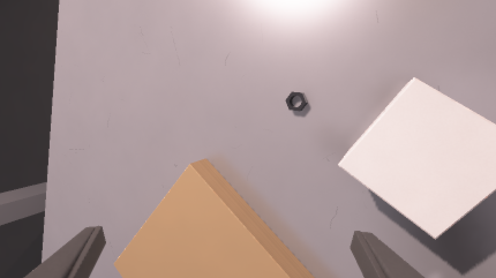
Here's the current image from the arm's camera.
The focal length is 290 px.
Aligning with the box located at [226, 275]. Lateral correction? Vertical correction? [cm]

0.1 right; 13.4 down

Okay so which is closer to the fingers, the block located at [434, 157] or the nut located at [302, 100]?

block

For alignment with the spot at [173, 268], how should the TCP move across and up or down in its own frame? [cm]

4.6 left; 15.3 down

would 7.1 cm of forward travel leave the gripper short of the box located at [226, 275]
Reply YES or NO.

YES.

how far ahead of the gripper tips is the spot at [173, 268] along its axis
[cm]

11.1

